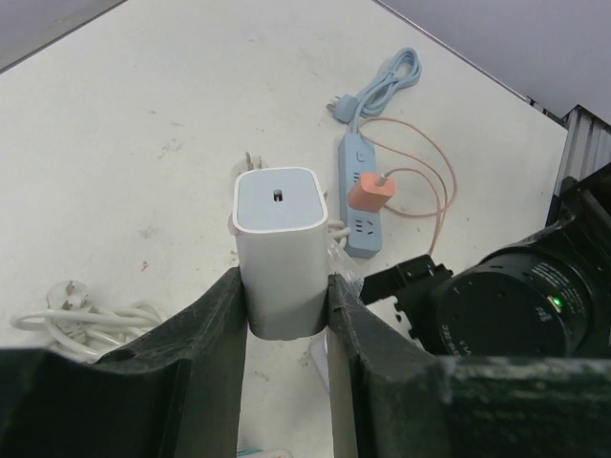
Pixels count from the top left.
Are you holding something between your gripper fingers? Yes, a white block
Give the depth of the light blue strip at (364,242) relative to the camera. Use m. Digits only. 0.489
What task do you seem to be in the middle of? Picking up or moving a white charger
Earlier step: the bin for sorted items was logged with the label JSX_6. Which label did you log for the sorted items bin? JSX_6
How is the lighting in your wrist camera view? The lighting is soft and fairly even, and the tabletop is clearly visible.
